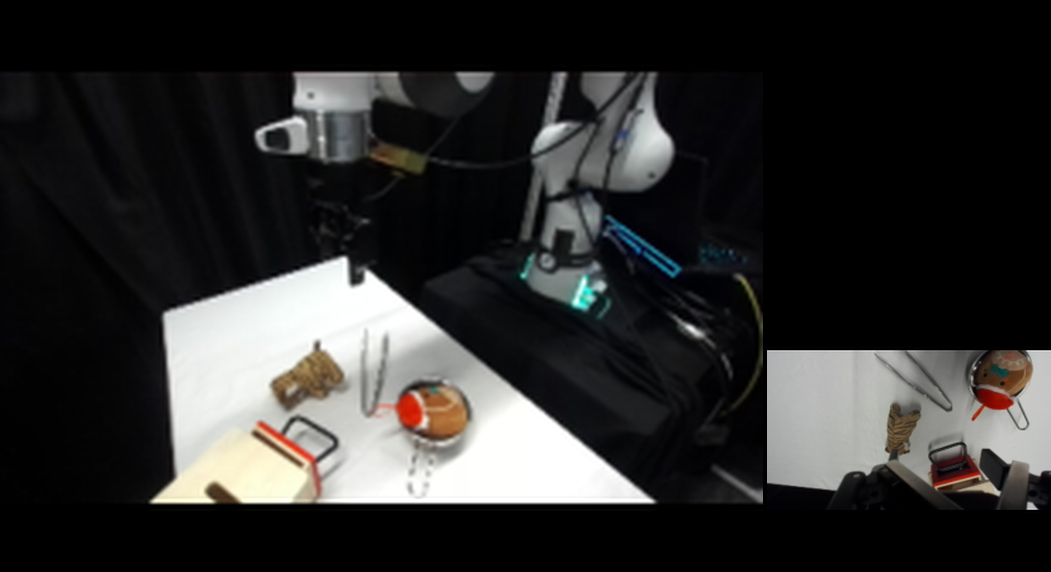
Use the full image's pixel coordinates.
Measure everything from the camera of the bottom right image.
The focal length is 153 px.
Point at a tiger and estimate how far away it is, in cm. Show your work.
Pixel: (901, 430)
Edges: (887, 426), (910, 433)
Span in pixels = sqrt((910 - 887)**2 + (433 - 426)**2) = 24 px
Physical span ~ 6.1 cm
Distance from the camera = focal length * physical span / span in pixels = 153 * 6.1 / 24 = 38.9 cm
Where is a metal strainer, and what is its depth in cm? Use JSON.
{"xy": [1021, 417], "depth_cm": 42.3}
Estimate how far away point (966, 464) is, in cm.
42.2
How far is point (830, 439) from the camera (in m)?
0.471
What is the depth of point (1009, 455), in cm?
46.5
